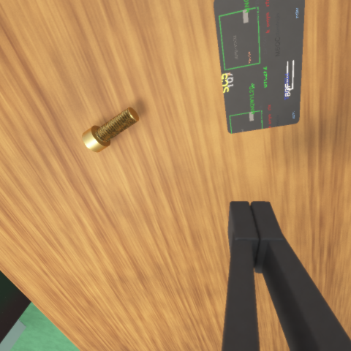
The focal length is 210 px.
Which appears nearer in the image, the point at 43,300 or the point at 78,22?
the point at 78,22

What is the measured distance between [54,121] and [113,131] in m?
0.056

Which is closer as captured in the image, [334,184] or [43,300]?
[334,184]

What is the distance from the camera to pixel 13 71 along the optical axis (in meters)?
0.169

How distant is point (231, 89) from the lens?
0.149 metres

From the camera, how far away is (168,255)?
9.50 inches

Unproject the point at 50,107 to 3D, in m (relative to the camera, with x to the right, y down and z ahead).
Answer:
(-0.098, -0.054, 0.178)

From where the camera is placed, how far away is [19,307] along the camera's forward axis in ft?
4.581

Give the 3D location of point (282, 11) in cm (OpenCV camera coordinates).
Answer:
(6.6, -10.0, 12.3)

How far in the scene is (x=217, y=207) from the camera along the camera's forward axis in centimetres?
20.0

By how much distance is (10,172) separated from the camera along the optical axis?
0.215 meters

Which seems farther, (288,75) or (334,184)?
(334,184)

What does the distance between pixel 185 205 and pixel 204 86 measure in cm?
10.9

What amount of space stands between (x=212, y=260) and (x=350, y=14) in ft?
0.774

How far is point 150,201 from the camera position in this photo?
0.683 feet

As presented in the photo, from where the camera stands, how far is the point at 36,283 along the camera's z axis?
301mm

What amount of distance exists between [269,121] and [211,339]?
0.332 m
